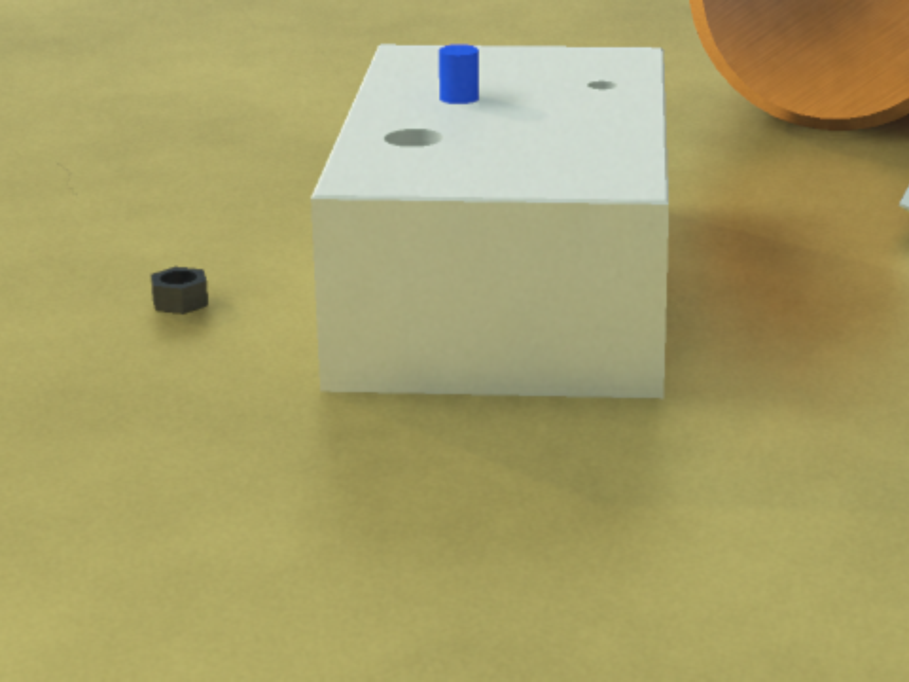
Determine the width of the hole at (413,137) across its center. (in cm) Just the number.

1.0

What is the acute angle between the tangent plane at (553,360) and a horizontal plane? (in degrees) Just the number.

90

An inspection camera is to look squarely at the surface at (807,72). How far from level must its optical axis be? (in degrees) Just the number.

0

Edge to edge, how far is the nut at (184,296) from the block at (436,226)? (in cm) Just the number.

2.5

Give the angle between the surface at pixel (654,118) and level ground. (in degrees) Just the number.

3

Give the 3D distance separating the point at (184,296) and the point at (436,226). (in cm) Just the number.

6.3

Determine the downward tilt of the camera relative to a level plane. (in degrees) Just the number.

24

